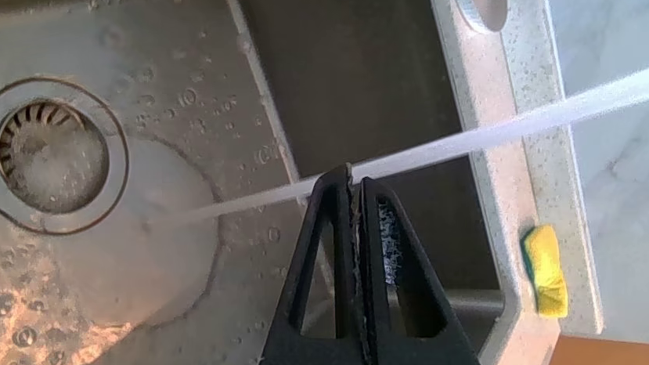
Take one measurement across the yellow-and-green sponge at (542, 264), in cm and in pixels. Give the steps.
Actual size ≈ 10.1 cm
Opposite edges: (535, 226), (554, 318)
Size in pixels = √((554 - 535)² + (318 - 226)²) = 94 px
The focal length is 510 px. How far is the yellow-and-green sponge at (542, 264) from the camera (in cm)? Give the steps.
Distance from the camera = focal length × actual size / size in pixels = 510 × 10.1 / 94 = 54.8 cm
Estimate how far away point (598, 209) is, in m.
0.533
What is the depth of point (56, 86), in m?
0.386
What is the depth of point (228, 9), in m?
0.522
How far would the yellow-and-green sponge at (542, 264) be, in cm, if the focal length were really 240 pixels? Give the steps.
Distance from the camera = focal length × actual size / size in pixels = 240 × 10.1 / 94 = 25.8 cm
